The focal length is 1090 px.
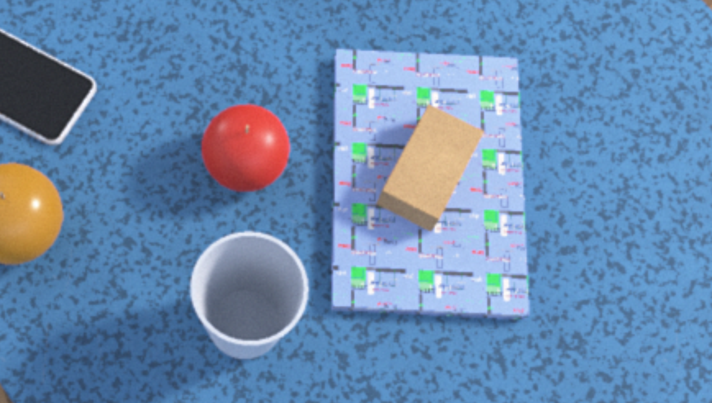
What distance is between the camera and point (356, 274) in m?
0.907

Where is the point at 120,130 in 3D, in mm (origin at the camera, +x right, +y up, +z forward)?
(-205, 63, 940)

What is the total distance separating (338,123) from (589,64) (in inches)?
9.46

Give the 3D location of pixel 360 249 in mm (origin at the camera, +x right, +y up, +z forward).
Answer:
(3, -40, 915)

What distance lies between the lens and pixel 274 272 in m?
0.852

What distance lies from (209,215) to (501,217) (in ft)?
0.808

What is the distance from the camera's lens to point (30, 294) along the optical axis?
2.885 ft

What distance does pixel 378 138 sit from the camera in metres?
0.952

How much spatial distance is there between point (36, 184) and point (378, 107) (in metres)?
0.303

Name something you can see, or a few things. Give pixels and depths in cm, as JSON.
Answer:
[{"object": "cup", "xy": [248, 292], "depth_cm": 90.0}, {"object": "phone", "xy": [7, 77], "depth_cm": 93.4}, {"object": "box", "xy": [430, 167], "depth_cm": 91.3}]

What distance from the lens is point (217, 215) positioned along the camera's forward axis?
92.4 centimetres

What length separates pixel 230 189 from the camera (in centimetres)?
90.8

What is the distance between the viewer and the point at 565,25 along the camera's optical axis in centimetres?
103.0

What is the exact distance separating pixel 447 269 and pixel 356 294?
79 mm

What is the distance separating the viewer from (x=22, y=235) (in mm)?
830
